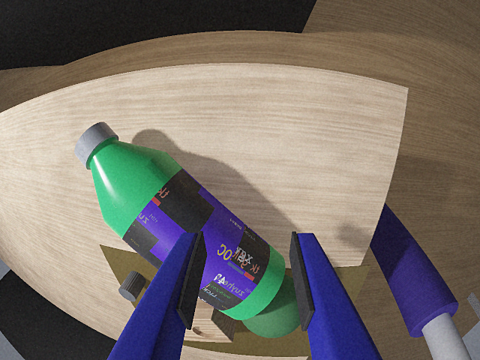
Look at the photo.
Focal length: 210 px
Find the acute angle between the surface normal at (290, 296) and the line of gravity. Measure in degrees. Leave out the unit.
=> 74
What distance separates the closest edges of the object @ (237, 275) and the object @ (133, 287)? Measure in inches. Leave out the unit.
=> 3.8
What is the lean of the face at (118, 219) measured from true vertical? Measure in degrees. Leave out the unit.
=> 87
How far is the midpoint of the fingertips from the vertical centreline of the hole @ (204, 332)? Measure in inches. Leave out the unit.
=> 6.4
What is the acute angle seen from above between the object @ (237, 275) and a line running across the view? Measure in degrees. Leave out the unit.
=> 43
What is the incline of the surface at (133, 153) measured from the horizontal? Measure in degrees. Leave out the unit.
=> 78
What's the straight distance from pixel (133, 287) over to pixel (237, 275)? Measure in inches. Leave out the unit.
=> 6.0
